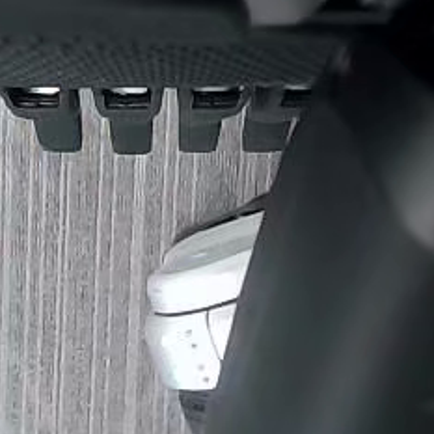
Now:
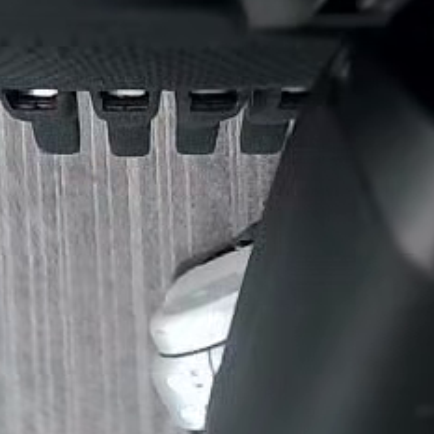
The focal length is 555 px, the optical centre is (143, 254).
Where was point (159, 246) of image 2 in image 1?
[161, 211]
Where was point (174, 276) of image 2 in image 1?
[173, 241]
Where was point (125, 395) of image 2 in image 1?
[111, 356]
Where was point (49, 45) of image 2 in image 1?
on the gripper
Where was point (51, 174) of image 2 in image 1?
hidden
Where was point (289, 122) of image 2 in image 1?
on the gripper
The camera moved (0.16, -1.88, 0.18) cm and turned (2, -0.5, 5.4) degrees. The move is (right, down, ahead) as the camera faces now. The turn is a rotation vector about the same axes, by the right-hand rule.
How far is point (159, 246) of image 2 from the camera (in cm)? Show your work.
In image 1: (161, 211)
Lens distortion: small
Without the rotation = (161, 211) rotated by (-2, 0.5, -5.4) degrees = (163, 229)
Shift in y = 229 - 246 = -17 px
Pixels from centre = 229 - 254 = -25 px
Depth = (focal length * move down - pixels from centre * move ahead) / shift = (555 * (-1.88) - (-25) * 0.18) / (-17) = (-1043.4 - (-4.5)) / (-17) = -1038.9 / (-17) = 61.1 cm
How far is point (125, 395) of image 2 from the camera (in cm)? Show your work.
In image 1: (111, 356)
Lens distortion: small
Without the rotation = (111, 356) rotated by (-2, 0.5, -5.4) degrees = (126, 378)
Shift in y = 378 - 395 = -17 px
Pixels from centre = 378 - 254 = 124 px
Depth = (focal length * move down - pixels from centre * move ahead) / shift = (555 * (-1.88) - 124 * 0.18) / (-17) = (-1043.4 - 22.32) / (-17) = -1065.72 / (-17) = 62.7 cm
